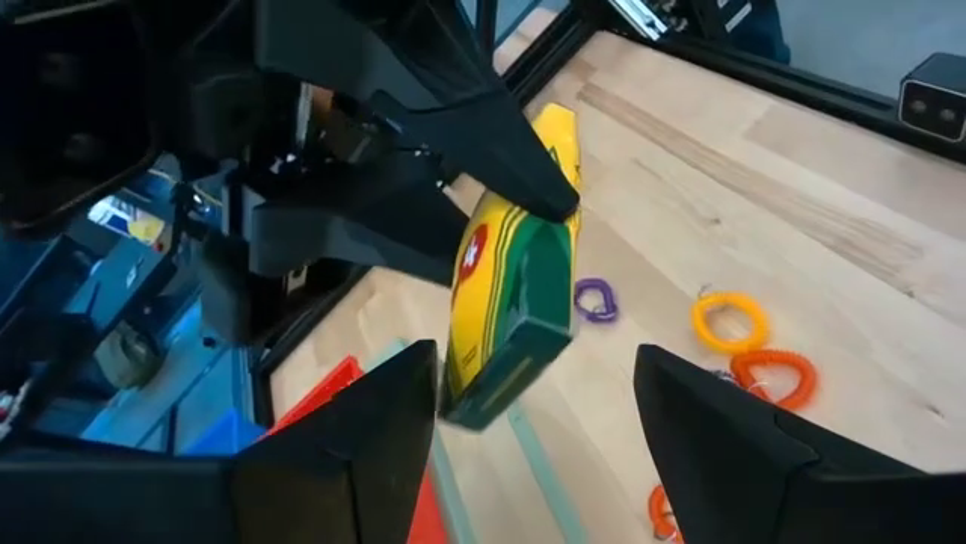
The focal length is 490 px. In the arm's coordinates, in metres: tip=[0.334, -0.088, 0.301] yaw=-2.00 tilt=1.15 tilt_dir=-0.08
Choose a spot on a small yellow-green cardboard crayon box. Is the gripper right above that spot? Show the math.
Small yellow-green cardboard crayon box: pixel (510, 286)
Spot straight below the gripper: (532, 363)
Gap right in the image ≈ 0.004 m
Gap up in the image ≈ 0.012 m
Image right, in the arm's axes = (cos(yaw), sin(yaw)) = (cos(-2.00), sin(-2.00)) = (-0.416, -0.909)
Image up, in the arm's axes = (-sin(yaw), cos(yaw)) = (0.909, -0.416)
Move = gap right * image right + gap up * image up = 0.004 * (-0.416, -0.909) + 0.012 * (0.909, -0.416) = (0.009, -0.009) m
Goal = tip + move = (0.334, -0.088) + (0.009, -0.009) = (0.343, -0.097) m
Distance to move = sqrt(0.009^2 + (-0.009)^2) = 0.013 m
Lined up (within 0.02 m)? 0.013 < 0.02, so yes
